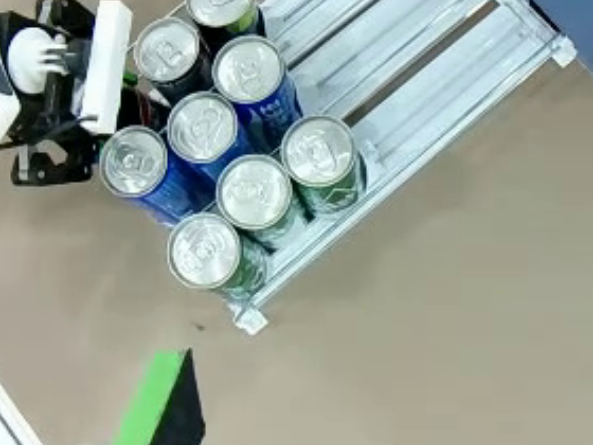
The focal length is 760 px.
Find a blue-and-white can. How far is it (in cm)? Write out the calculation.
Pixel: (253, 77)
Edges: (236, 108), (285, 70)
Apparent size = √((285 − 236)² + (108 − 70)²) = 62 px
Physical size ≈ 4.3 cm
Depth = focal length × physical size ÷ apparent size = 760 × 4.3 ÷ 62 = 52.7 cm
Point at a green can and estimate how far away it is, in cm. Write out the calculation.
Pixel: (322, 162)
Edges: (293, 179), (356, 148)
Apparent size = √((356 − 293)² + (179 − 148)²) = 70 px
Physical size ≈ 4.7 cm
Depth = focal length × physical size ÷ apparent size = 760 × 4.7 ÷ 70 = 51.0 cm
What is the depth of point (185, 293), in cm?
63.5
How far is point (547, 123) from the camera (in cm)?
66.7
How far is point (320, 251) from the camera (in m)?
0.64
